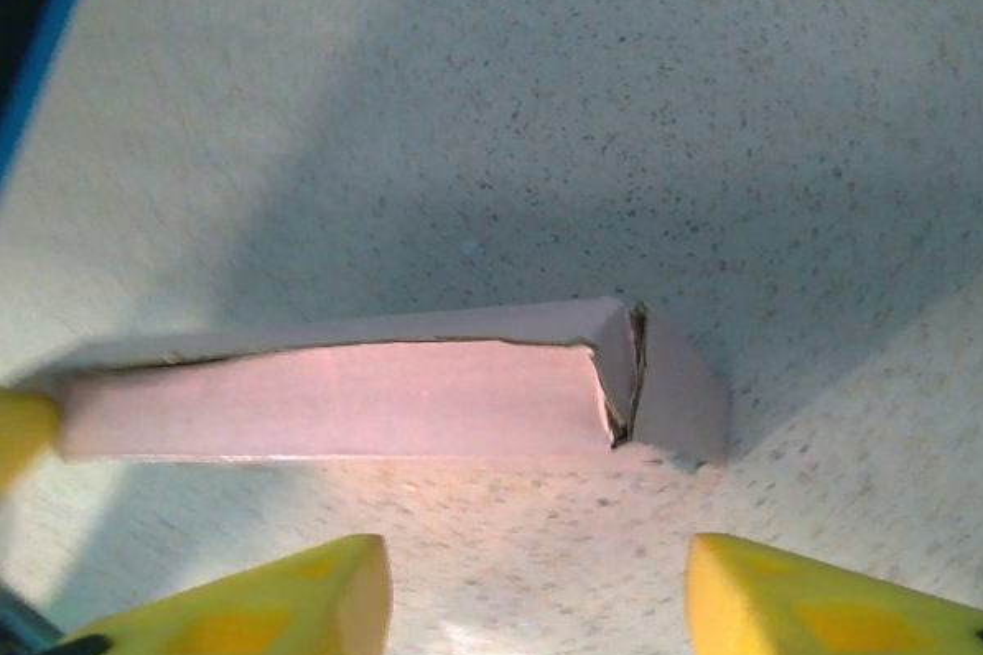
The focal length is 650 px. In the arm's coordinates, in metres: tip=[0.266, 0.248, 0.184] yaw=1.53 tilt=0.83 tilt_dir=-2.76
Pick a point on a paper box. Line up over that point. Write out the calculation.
Paper box: at (575, 384)
Where the gripper would land: (721, 531)
Error right in the picture ≈ -0.004 m
Error up in the picture ≈ 0.033 m
Picture right, in the arm's axes = (cos(yaw), sin(yaw)) = (cos(1.53), sin(1.53)) = (0.041, 0.999)
Picture up, in the arm's axes = (-sin(yaw), cos(yaw)) = (-0.999, 0.041)
Move = error right · picture right + error up · picture up = -0.004 · (0.041, 0.999) + 0.033 · (-0.999, 0.041) = (-0.033, -0.003) m
Goal = tip + move = (0.266, 0.248) + (-0.033, -0.003) = (0.233, 0.245) m
Length of the move = √((-0.033)² + (-0.003)²) = 0.033 m
Lined up before moving (within 0.02 m)? 0.033 ≥ 0.02, so no
